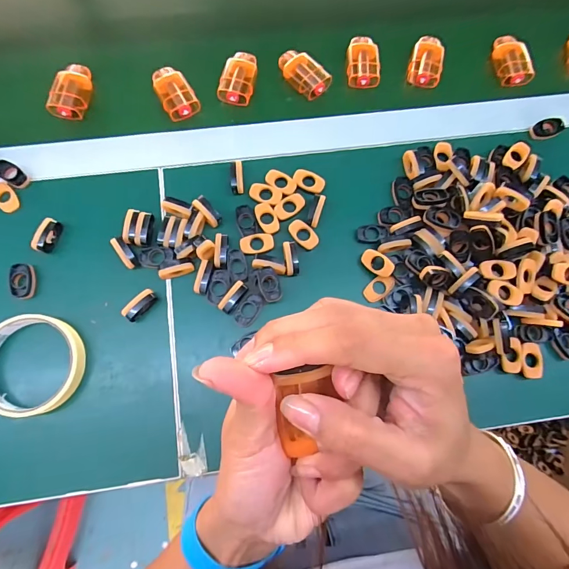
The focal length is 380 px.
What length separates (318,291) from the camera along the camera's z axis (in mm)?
368

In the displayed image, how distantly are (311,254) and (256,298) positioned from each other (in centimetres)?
7.1

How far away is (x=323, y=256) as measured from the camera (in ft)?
1.234

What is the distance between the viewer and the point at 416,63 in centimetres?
42.9

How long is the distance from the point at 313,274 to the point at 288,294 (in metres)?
0.033

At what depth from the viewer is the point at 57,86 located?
40.4cm

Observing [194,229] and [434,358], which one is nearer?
[434,358]

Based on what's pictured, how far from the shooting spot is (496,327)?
0.342 m

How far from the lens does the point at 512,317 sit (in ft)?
1.187

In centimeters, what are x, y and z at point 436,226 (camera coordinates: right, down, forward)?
(15.0, -5.7, 37.4)

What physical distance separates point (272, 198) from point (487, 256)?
212 mm

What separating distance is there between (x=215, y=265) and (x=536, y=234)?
30.1cm

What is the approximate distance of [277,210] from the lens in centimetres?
37.6

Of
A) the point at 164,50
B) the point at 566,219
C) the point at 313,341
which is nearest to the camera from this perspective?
the point at 313,341

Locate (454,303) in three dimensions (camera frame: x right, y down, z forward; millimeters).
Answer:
(160, 18, 354)

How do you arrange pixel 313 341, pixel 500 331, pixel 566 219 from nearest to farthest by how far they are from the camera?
pixel 313 341 → pixel 500 331 → pixel 566 219

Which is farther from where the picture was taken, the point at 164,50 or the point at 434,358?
the point at 164,50

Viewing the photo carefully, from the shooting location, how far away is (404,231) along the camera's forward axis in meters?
0.371

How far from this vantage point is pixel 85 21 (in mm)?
841

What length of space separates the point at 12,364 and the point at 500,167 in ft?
1.658

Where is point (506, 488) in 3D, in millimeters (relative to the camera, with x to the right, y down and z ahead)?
(133, 122, 226)

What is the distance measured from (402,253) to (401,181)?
79 millimetres

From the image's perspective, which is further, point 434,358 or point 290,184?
point 290,184
